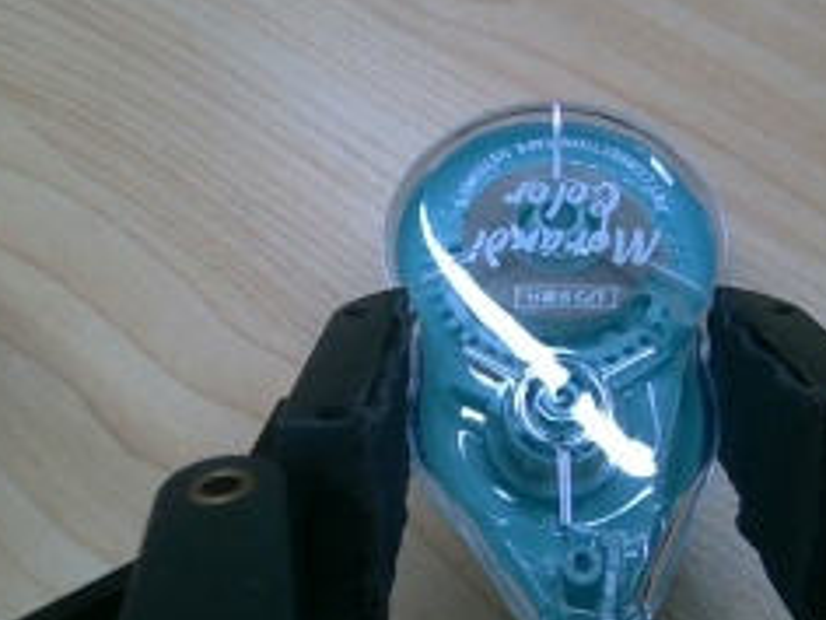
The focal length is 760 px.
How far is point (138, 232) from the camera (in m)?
0.15
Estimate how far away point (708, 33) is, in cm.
17.2
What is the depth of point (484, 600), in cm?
11.8
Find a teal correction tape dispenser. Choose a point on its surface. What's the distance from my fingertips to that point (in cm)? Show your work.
Where the fingertips would meet: at (555, 352), depth ≈ 11.2 cm
Teal correction tape dispenser: at (554, 250), depth ≈ 9.9 cm
Ahead = object depth − fingertip depth = 9.9 − 11.2 = -1.3 cm
Right of the fingertips ≈ -0.1 cm
Down from the fingertips ≈ -1.4 cm
Distance = √(ahead² + right² + down²) = √((-1.3)² + (-0.1)² + (-1.4)²) = 1.9 cm
